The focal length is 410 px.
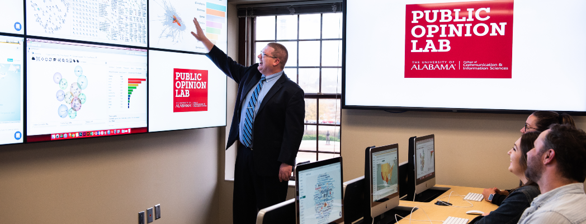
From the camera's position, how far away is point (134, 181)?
10.0ft

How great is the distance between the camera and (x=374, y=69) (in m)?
3.52

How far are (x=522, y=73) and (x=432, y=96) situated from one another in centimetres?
68

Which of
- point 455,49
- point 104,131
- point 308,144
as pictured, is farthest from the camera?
point 308,144

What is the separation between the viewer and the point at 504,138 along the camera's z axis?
3316 millimetres

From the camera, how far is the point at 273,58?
295 centimetres

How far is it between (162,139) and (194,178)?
1.95 ft

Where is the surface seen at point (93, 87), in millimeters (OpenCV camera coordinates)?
(-1253, -156, 2582)

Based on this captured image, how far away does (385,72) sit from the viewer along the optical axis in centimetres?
350

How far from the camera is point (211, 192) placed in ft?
13.2

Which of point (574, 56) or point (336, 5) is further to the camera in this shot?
point (336, 5)

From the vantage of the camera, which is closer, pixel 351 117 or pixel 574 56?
pixel 574 56

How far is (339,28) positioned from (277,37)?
0.62 meters

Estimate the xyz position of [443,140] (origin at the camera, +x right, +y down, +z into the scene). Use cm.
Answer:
(127, 24, 348)

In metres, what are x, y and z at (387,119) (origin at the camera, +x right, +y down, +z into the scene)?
(0.83, 0.06, 3.60)

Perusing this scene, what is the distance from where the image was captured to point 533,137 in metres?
2.06

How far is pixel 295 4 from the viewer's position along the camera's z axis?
12.9 feet

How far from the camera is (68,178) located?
2.59 meters

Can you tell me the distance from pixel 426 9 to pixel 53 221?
3105 mm

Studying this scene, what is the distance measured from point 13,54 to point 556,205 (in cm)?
257

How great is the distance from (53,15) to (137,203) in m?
1.45

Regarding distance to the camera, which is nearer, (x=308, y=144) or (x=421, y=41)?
(x=421, y=41)

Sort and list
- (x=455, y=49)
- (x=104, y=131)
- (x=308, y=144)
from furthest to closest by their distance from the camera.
(x=308, y=144) → (x=455, y=49) → (x=104, y=131)
